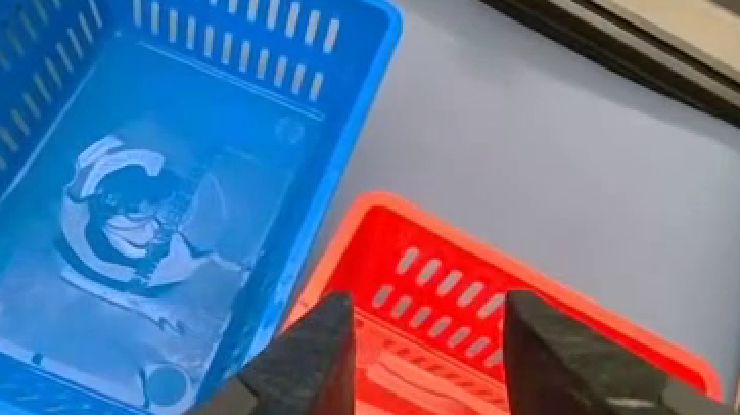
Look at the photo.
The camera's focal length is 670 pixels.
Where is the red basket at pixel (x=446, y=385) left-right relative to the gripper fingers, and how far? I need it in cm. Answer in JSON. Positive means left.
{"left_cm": -1.4}
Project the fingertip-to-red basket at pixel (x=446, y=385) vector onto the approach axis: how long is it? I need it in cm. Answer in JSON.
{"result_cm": 9.1}
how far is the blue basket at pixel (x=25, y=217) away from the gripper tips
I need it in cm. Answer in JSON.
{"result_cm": 16.1}
